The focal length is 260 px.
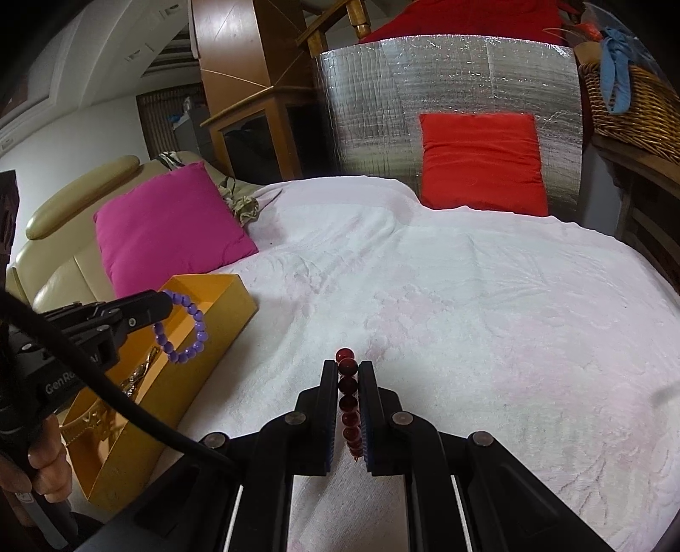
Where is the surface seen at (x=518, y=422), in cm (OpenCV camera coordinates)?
(15.1, 10.7, 17.1)

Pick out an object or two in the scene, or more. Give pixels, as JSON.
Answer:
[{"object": "red bracelet", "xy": [349, 403]}]

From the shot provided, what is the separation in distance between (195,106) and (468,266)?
4.764 meters

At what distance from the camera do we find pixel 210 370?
0.289m

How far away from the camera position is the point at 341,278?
403 mm

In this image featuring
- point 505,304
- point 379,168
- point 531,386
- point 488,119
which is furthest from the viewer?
point 379,168

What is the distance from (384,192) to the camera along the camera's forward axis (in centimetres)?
59.5

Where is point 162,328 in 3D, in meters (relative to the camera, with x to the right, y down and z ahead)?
(-0.133, 0.021, 0.156)

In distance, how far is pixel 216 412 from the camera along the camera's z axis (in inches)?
9.60

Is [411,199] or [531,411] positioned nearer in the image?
[531,411]

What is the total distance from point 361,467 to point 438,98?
1.018 meters

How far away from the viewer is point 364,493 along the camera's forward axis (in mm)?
161

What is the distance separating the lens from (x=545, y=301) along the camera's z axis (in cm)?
26.9

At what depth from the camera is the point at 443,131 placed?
0.685 metres

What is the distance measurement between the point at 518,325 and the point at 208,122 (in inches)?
50.27

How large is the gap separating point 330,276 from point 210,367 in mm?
228

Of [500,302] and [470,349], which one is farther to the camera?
[500,302]

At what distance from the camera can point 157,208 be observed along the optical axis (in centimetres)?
48.5
